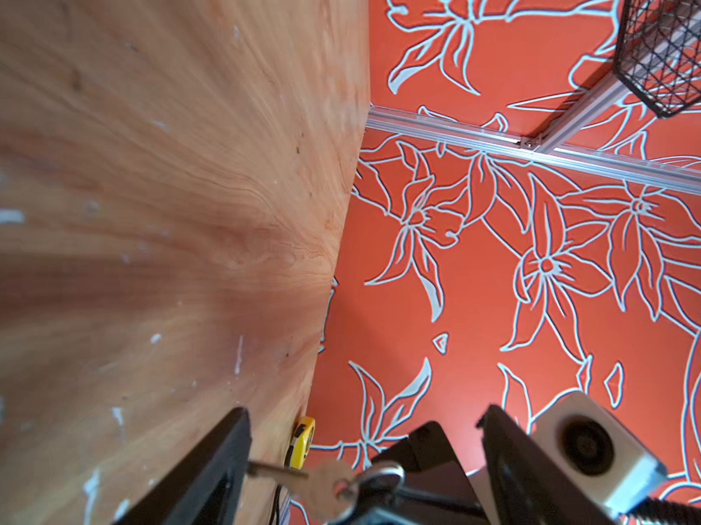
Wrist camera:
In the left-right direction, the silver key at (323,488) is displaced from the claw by 1.3cm left.
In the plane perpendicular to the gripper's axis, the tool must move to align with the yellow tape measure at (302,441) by 9.0cm left and 35.7cm down.
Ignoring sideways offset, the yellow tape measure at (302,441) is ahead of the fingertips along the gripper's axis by 22.2cm.
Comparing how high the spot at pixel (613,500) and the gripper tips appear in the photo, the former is lower.
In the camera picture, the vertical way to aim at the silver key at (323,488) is down.
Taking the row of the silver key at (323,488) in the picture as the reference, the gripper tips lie above it.
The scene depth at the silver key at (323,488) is 9.7cm.
